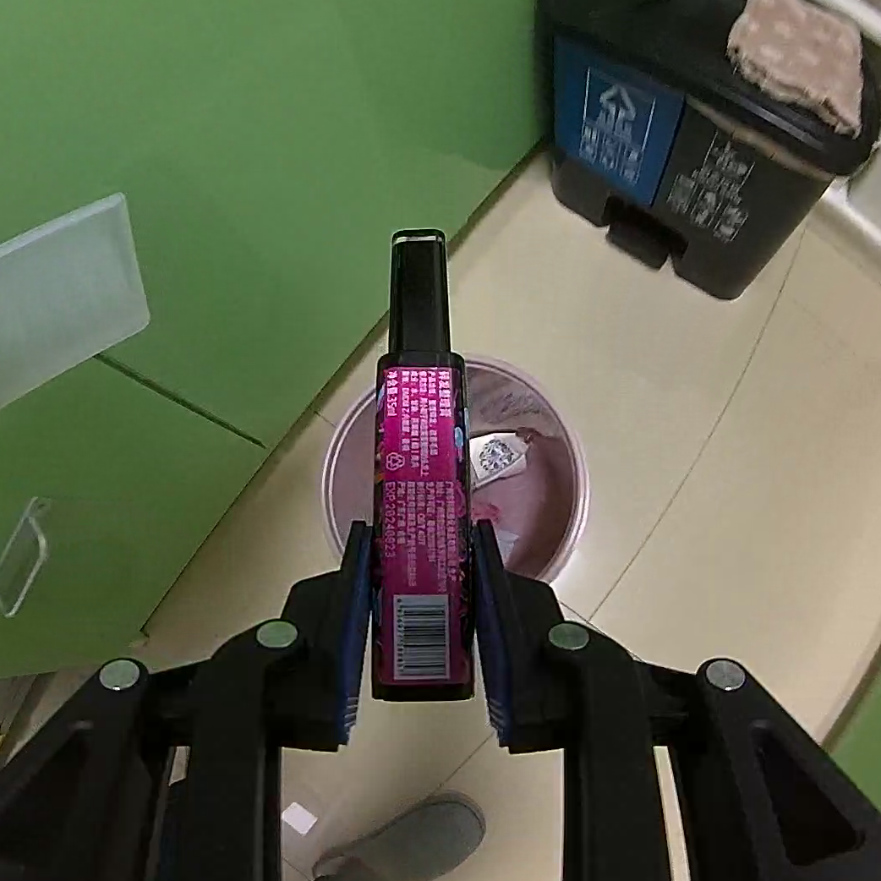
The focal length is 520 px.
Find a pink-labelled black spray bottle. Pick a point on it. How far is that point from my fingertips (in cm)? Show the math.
Where the fingertips would meet: pixel (420, 553), depth ≈ 12.9 cm
Pink-labelled black spray bottle: pixel (422, 455), depth ≈ 11.7 cm
Ahead = object depth - fingertip depth = 11.7 - 12.9 = -1.2 cm
Right of the fingertips ≈ 0.0 cm
Down from the fingertips ≈ -2.6 cm
Distance = √(ahead² + right² + down²) = √((-1.2)² + 0.0² + (-2.6)²) = 2.9 cm
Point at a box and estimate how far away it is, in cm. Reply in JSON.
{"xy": [20, 328], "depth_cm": 10.5}
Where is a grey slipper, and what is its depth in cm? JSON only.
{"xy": [409, 835], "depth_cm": 51.2}
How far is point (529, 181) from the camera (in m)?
0.797
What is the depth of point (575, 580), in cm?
61.8
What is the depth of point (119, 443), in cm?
41.1
